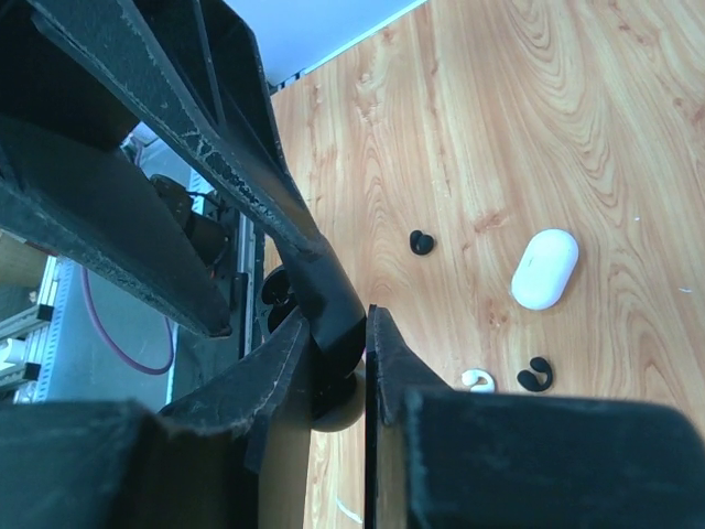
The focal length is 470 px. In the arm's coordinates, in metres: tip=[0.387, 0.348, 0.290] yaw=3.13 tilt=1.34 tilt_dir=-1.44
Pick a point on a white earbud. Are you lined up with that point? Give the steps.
White earbud: pixel (473, 375)
Where the gripper would land if lowered vertically: (531, 408)
Offset right in the picture ≈ -0.041 m
Offset up in the picture ≈ 0.030 m
Picture right, in the arm's axes = (cos(yaw), sin(yaw)) = (cos(3.13), sin(3.13)) = (-1.000, 0.012)
Picture up, in the arm's axes = (-sin(yaw), cos(yaw)) = (-0.012, -1.000)
Move = offset right × picture right + offset up × picture up = -0.041 × (-1.000, 0.012) + 0.030 × (-0.012, -1.000) = (0.041, -0.030) m
Goal = tip + move = (0.387, 0.348) + (0.041, -0.030) = (0.428, 0.318) m
Distance to move = √(0.041² + (-0.030)²) = 0.051 m
Lined up (within 0.02 m)? 0.051 ≥ 0.02, so no
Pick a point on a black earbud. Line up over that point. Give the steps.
Black earbud: pixel (528, 380)
Where the gripper would land if lowered vertically: (531, 408)
Offset right in the picture ≈ 0.003 m
Offset up in the picture ≈ 0.020 m
Picture right, in the arm's axes = (cos(yaw), sin(yaw)) = (cos(3.13), sin(3.13)) = (-1.000, 0.012)
Picture up, in the arm's axes = (-sin(yaw), cos(yaw)) = (-0.012, -1.000)
Move = offset right × picture right + offset up × picture up = 0.003 × (-1.000, 0.012) + 0.020 × (-0.012, -1.000) = (-0.003, -0.020) m
Goal = tip + move = (0.387, 0.348) + (-0.003, -0.020) = (0.384, 0.328) m
Distance to move = √((-0.003)² + (-0.020)²) = 0.02022 m
Lined up before the move (within 0.02 m)? 0.02022 ≥ 0.02, so no
